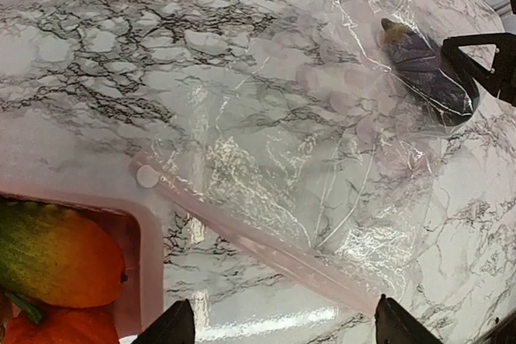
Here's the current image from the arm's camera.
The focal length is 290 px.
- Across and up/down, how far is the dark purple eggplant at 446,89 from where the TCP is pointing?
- 17.4 cm to the right, then 5.0 cm up.
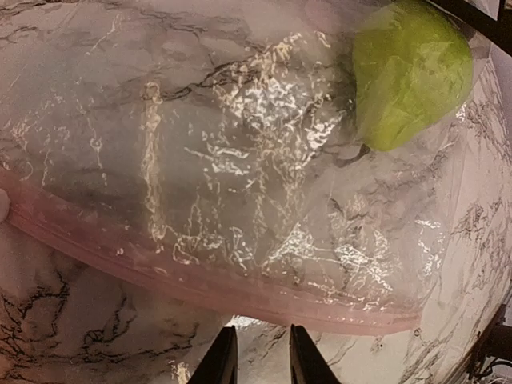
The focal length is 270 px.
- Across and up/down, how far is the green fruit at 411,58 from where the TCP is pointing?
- 7.4 cm to the right, then 10.6 cm up.
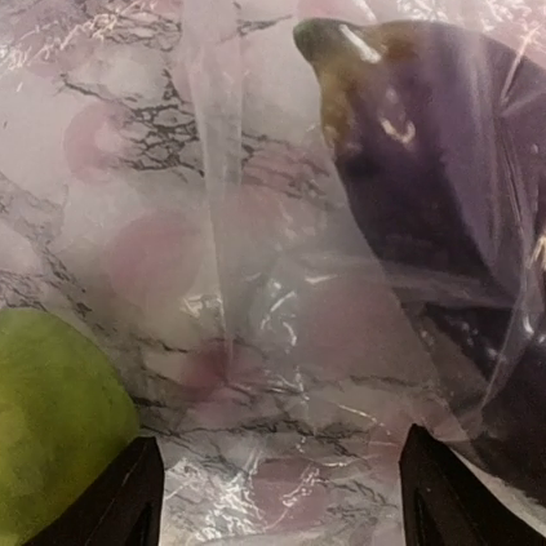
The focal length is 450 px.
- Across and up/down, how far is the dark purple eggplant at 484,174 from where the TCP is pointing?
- 5.2 cm to the right, then 5.4 cm up.
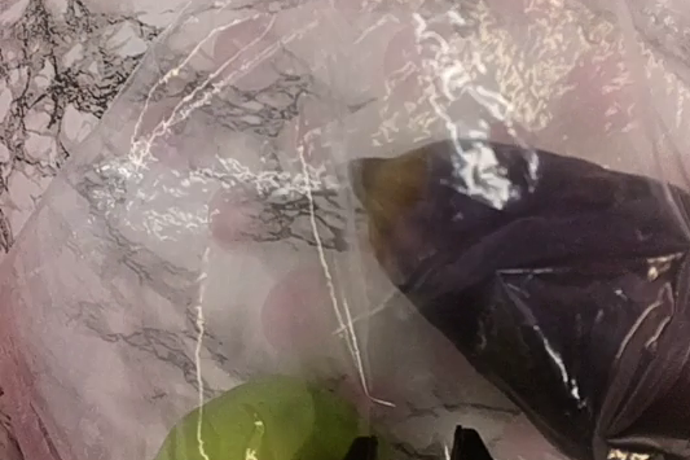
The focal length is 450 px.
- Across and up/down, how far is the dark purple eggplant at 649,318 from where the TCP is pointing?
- 7.5 cm to the right, then 0.7 cm up.
